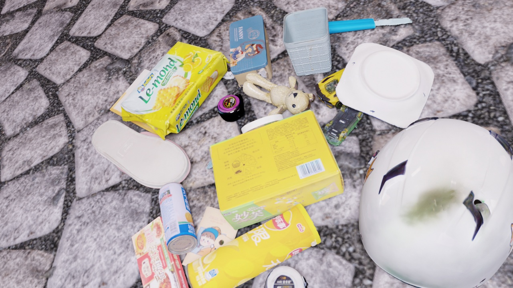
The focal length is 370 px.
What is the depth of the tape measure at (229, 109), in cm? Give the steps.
Edges: (231, 94), (231, 121)
Physical span ≈ 6.0 cm
Span in the image = 121 - 94 = 27 px
Distance = focal length · physical span / span in the image = 370 · 6.0 / 27 = 82.2 cm
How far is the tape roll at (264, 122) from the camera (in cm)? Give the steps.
Edges: (240, 130), (282, 115)
Physical span ≈ 8.7 cm
Span in the image = √((282 - 240)² + (130 - 115)²) = 45 px
Distance = focal length · physical span / span in the image = 370 · 8.7 / 45 = 71.5 cm
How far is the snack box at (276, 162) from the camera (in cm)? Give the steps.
Edges: (216, 193), (332, 152)
Physical span ≈ 22.2 cm
Span in the image = √((332 - 216)² + (193 - 152)²) = 123 px
Distance = focal length · physical span / span in the image = 370 · 22.2 / 123 = 66.8 cm
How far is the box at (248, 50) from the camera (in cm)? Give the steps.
Edges: (234, 22), (241, 86)
Physical span ≈ 15.3 cm
Span in the image = √((241 - 234)² + (86 - 22)²) = 64 px
Distance = focal length · physical span / span in the image = 370 · 15.3 / 64 = 88.5 cm
